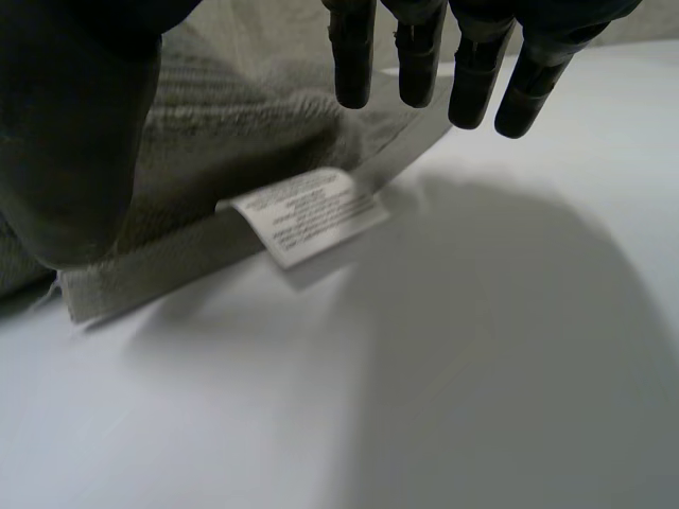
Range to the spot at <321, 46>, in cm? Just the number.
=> 66.3
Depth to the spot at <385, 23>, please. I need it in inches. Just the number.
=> 24.8
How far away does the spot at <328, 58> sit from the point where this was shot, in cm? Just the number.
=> 66.8
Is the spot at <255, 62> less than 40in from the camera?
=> Yes
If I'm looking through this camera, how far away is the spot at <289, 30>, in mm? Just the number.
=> 661
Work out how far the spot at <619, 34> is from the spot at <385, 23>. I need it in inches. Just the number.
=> 12.9
